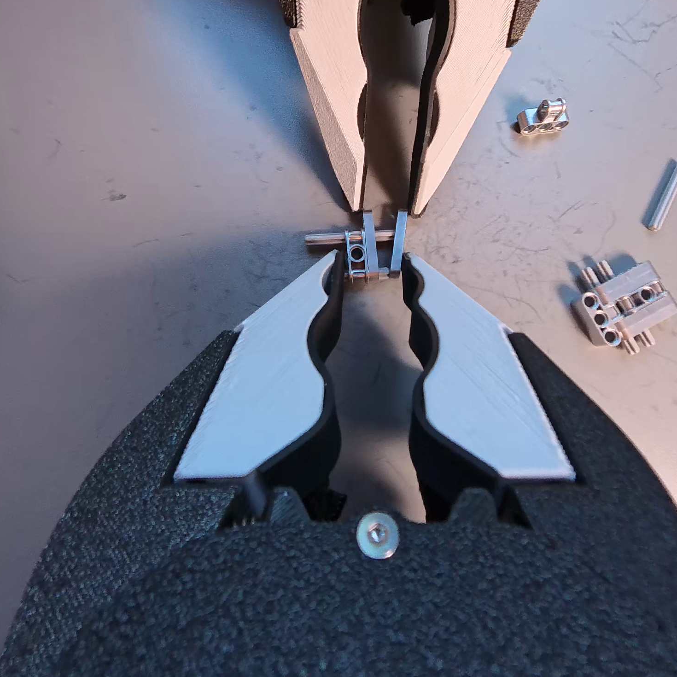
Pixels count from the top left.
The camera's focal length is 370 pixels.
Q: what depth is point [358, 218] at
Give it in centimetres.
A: 15.4 cm
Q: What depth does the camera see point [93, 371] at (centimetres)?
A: 15.1 cm
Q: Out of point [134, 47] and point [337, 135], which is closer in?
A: point [337, 135]
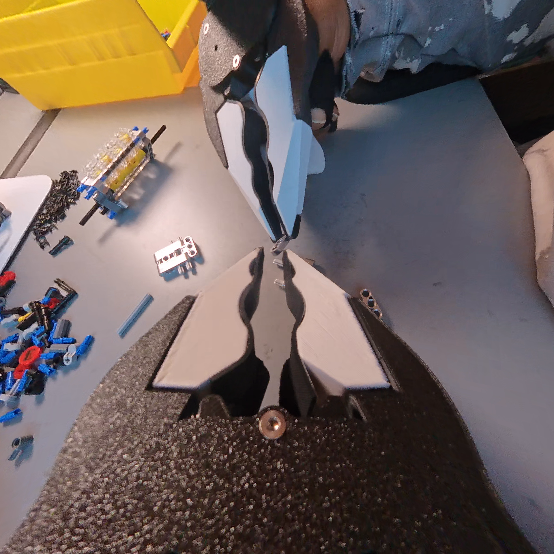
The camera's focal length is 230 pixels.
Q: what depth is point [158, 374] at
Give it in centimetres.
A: 6.6 cm
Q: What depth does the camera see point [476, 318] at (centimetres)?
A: 15.6 cm
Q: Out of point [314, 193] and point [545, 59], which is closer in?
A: point [314, 193]
